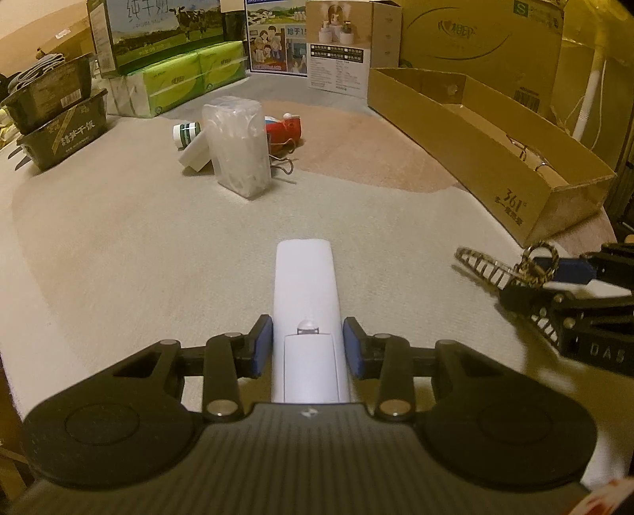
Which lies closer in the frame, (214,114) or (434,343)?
(434,343)

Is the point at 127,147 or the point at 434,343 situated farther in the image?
the point at 127,147

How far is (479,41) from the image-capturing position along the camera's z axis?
364mm

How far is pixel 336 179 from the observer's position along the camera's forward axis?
27.6 cm

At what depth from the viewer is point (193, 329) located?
16.8cm

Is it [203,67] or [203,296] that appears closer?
[203,296]

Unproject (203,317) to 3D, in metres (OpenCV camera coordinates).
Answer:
(-0.066, 0.042, 0.174)

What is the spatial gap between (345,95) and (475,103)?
24.1cm

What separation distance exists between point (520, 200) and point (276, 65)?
59.2 cm

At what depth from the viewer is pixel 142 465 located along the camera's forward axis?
3.8 cm

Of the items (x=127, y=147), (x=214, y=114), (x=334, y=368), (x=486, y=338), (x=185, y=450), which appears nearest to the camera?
(x=185, y=450)

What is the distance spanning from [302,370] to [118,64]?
1.897 ft

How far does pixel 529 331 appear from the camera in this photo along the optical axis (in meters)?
0.156

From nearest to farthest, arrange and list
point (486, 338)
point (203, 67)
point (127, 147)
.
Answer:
point (486, 338) → point (127, 147) → point (203, 67)

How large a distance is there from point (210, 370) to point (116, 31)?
584 millimetres

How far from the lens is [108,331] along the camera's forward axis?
0.533ft

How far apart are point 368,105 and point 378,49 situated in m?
0.110

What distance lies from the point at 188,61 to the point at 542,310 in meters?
0.615

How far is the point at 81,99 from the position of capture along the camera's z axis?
36.3cm

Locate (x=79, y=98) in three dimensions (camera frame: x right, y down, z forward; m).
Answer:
(-0.414, -0.273, 0.357)

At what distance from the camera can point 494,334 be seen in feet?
0.518

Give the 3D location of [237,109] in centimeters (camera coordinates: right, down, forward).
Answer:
(-5.5, -11.0, 20.8)

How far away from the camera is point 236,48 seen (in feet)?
1.695
